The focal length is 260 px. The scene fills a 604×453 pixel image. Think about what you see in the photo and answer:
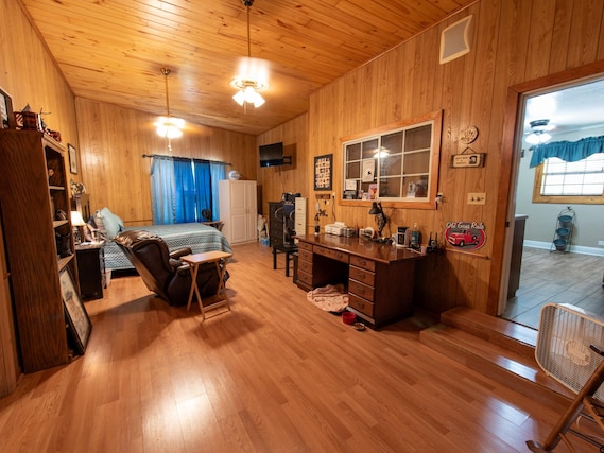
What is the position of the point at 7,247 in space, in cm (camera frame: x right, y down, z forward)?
(-204, 15, 172)

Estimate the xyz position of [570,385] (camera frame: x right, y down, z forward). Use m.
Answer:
(1.58, 0.94, 1.56)

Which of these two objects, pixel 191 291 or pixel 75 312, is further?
pixel 191 291

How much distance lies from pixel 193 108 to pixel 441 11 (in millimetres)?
4334

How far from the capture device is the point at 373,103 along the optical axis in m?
3.27

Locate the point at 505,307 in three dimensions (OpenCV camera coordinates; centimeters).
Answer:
(202, 80, 261)

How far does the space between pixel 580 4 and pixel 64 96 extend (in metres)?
5.88

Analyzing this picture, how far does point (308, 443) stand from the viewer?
1.38 metres

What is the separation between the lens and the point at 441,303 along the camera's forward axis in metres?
2.76

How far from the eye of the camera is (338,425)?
1.50 metres

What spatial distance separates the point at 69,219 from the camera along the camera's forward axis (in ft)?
7.94

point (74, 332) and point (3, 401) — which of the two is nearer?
point (3, 401)

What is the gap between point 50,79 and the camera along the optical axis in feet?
10.2

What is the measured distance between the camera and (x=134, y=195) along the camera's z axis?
5433 mm

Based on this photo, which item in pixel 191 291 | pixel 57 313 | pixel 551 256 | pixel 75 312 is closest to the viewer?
pixel 57 313

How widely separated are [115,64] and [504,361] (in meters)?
5.24

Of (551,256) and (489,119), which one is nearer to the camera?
(489,119)

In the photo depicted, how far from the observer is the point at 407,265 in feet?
8.88

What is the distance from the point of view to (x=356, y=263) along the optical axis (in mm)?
2707

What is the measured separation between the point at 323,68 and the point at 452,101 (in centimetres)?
175

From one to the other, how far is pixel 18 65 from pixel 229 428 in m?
3.39

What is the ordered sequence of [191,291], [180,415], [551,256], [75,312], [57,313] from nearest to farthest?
[180,415]
[57,313]
[75,312]
[191,291]
[551,256]

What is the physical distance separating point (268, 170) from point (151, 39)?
428cm
